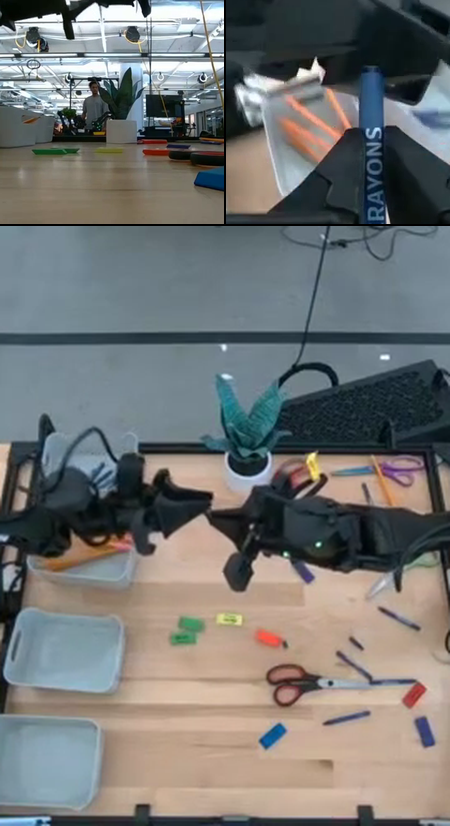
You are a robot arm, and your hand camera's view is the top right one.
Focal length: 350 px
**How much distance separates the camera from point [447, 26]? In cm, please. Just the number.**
19.2

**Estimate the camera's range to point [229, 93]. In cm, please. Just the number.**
54.7

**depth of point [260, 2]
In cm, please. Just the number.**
11.9

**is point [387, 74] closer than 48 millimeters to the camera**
No

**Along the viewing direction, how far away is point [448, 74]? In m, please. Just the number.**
0.579

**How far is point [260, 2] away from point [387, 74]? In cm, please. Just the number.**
5.1

